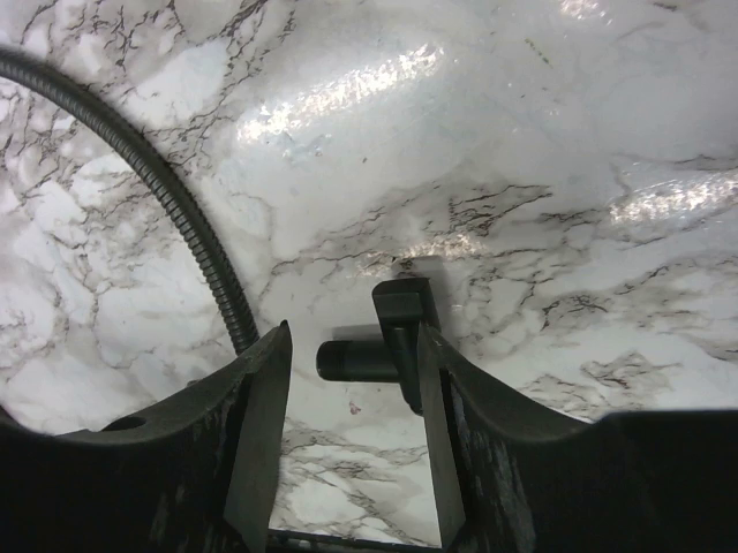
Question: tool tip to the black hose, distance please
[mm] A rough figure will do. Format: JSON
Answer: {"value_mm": 222}

